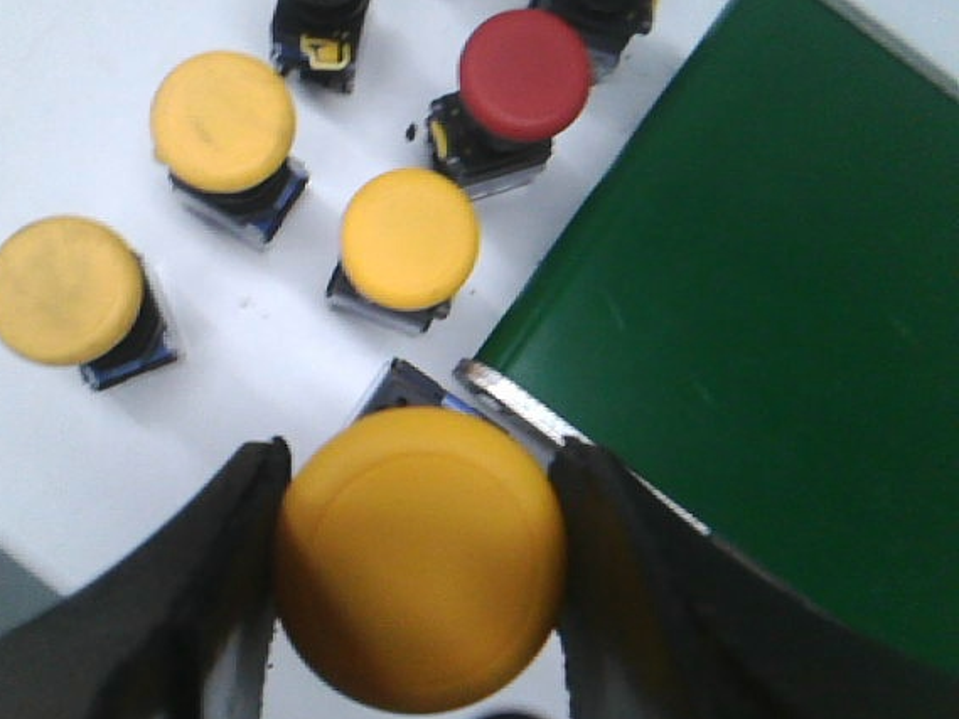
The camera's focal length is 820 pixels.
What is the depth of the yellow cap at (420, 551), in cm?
10.2
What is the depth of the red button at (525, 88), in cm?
23.0
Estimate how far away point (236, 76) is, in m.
0.22
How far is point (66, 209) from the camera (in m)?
0.29
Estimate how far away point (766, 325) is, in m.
0.24
